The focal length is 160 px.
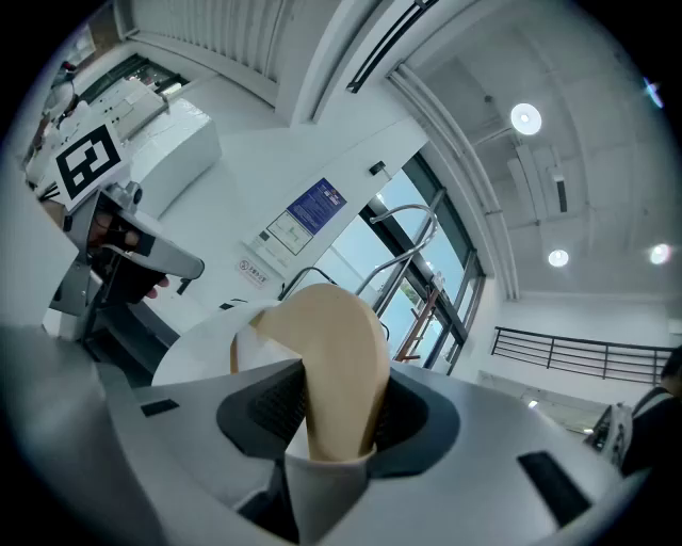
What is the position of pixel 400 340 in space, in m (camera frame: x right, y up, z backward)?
(0.840, -0.954, -2.139)

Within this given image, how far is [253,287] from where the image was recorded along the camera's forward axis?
3.504 ft

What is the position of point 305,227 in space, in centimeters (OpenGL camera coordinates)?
(-27.8, 35.7, -119.9)

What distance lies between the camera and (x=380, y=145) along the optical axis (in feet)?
5.178

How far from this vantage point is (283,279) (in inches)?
44.39

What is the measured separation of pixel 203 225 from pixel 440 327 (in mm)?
3570

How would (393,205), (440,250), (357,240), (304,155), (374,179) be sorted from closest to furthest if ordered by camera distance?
(304,155) < (374,179) < (357,240) < (393,205) < (440,250)

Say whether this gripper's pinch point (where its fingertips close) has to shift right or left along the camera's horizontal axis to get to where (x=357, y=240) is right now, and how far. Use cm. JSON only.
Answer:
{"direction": "right", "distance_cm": 19.4}

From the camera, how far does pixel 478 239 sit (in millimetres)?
3060

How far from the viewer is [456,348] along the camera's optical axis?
3037mm

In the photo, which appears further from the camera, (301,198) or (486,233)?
(486,233)

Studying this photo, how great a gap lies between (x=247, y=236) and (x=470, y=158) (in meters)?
3.745

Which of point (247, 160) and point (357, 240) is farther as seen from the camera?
point (357, 240)

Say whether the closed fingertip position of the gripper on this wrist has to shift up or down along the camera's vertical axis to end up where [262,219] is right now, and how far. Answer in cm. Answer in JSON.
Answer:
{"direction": "up", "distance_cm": 45.2}

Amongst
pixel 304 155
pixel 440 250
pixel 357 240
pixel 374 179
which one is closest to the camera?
pixel 304 155

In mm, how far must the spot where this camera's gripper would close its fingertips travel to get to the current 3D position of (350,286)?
1668

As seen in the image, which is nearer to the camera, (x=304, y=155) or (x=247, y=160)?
(x=247, y=160)

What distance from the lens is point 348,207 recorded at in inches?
54.07

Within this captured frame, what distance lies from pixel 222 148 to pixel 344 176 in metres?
1.089

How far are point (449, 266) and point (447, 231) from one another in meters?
0.706

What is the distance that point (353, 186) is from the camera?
4.585 feet

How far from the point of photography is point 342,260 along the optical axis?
1.737 m

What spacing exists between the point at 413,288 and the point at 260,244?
6.819 ft

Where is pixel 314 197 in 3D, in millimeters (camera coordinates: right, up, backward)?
(-216, 622, -1234)

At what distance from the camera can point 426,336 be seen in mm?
2425

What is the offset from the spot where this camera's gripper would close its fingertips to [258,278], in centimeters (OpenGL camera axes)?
(-58.8, 1.9, -97.6)

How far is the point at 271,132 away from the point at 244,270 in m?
1.229
